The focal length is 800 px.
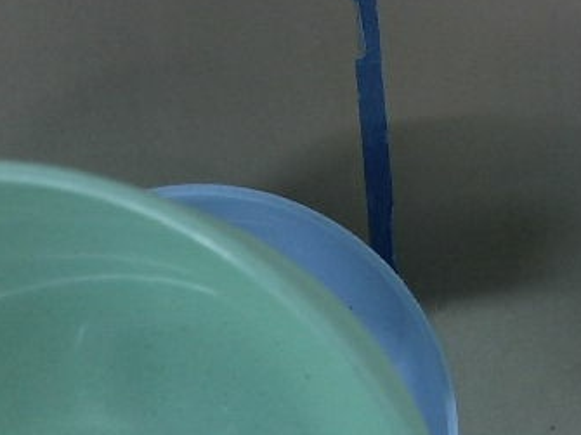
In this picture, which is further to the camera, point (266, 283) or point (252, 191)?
point (252, 191)

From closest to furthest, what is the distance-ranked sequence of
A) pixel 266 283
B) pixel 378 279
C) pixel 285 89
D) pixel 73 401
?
1. pixel 266 283
2. pixel 73 401
3. pixel 378 279
4. pixel 285 89

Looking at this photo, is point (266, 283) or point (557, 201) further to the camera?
point (557, 201)

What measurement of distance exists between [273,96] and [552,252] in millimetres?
118

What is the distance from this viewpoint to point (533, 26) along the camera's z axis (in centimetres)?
28.3

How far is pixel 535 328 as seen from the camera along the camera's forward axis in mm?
287

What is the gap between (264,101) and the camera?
30.1 centimetres

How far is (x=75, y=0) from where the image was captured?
1.022 ft

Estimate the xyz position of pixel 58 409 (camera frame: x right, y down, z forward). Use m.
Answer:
(-0.057, 0.048, 0.205)

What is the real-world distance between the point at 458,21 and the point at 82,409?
18.3cm

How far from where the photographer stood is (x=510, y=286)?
28.8 cm

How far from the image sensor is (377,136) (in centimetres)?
29.5

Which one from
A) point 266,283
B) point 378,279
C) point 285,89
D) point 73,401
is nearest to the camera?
point 266,283

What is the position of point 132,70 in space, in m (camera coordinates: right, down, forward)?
(-0.058, -0.054, 0.309)

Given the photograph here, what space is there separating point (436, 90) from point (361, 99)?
0.027m

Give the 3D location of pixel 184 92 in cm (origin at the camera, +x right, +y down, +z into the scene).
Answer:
(-3.8, -4.6, 30.6)

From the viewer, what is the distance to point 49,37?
314 millimetres

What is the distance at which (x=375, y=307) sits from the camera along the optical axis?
0.888 ft

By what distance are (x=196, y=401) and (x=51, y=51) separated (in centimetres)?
16.9

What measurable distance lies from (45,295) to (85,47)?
0.143 metres

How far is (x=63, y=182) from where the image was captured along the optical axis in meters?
0.174

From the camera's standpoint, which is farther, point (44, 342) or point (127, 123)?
point (127, 123)
